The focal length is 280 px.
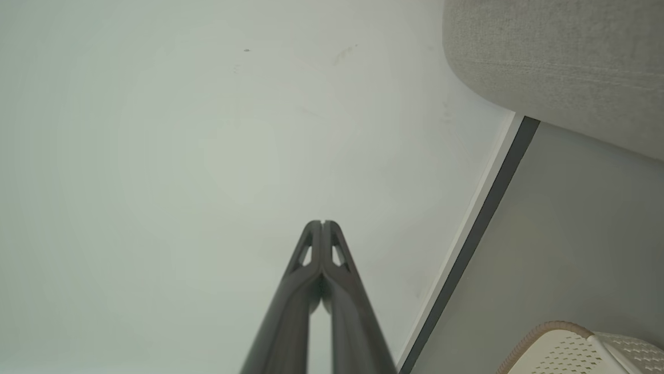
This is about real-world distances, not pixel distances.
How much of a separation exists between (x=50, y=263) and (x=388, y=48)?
884 millimetres

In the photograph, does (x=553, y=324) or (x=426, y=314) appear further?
(x=426, y=314)

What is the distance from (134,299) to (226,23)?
69.2cm

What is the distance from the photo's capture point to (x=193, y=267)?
66.0 cm

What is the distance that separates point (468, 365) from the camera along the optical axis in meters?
0.67

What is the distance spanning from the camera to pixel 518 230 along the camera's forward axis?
0.60 metres

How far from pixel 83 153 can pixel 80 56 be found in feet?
0.58

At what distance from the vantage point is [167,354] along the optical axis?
0.78m

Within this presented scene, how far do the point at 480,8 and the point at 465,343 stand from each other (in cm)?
74.5

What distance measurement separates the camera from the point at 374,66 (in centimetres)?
52.1

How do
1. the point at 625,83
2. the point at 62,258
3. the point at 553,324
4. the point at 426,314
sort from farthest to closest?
the point at 426,314 > the point at 62,258 > the point at 553,324 > the point at 625,83

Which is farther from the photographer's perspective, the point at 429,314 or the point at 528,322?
the point at 429,314

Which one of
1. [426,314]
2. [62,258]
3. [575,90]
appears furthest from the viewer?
[426,314]

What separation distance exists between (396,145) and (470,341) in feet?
1.76

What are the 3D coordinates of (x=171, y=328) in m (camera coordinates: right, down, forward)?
(-0.457, 0.400, 0.740)

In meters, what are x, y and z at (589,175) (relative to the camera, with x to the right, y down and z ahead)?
(0.442, -0.020, 0.474)

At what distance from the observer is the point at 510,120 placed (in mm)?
586

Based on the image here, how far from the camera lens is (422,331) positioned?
2.765ft

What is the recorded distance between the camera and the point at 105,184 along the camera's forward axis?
1.808 ft

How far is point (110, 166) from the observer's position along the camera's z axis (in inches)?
21.20

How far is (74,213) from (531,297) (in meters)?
0.97

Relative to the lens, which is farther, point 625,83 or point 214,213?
point 214,213

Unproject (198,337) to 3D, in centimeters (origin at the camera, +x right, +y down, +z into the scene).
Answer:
(-39.4, 44.1, 76.7)
